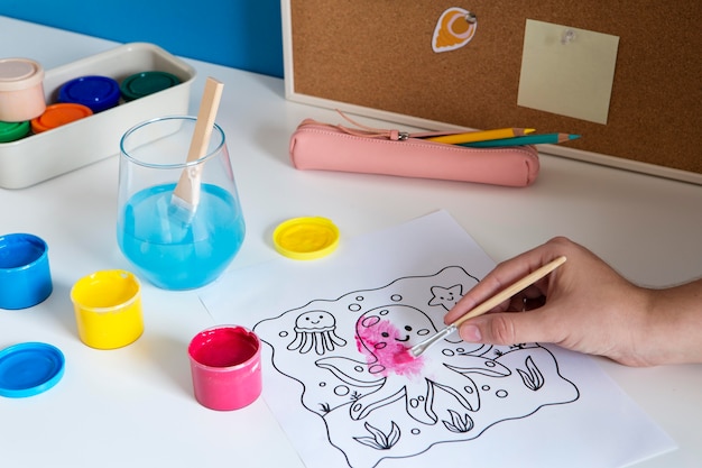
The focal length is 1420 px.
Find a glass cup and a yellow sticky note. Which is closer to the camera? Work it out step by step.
Glass cup: pixel (164, 216), depth ≈ 101.3 cm
Yellow sticky note: pixel (567, 71), depth ≈ 112.9 cm
Comparison: 101.3 < 112.9
Answer: glass cup
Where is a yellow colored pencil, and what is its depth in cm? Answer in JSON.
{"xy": [481, 136], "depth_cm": 112.2}
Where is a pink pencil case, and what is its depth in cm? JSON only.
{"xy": [409, 155], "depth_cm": 112.4}
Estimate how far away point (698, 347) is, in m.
0.956
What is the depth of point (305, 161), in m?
1.144
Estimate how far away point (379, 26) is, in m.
1.173
